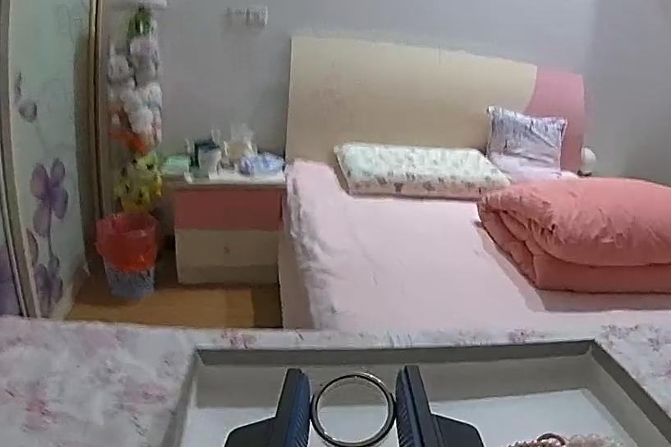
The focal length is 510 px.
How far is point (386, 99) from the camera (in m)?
2.187
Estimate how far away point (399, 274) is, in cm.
129.7
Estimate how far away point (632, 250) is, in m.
1.221
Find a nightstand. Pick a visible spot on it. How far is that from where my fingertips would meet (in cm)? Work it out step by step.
Where the fingertips would meet: pixel (352, 388), depth ~ 13.1 cm
Nightstand: pixel (224, 214), depth ~ 197.2 cm
Forward = object depth - fingertip depth = 197.2 - 13.1 = 184.1 cm
Right of the fingertips ~ -51.3 cm
Down from the fingertips ~ -20.3 cm
Total distance = sqrt(forward**2 + right**2 + down**2) = sqrt(184.1**2 + (-51.3)**2 + (-20.3)**2) = 192.2 cm
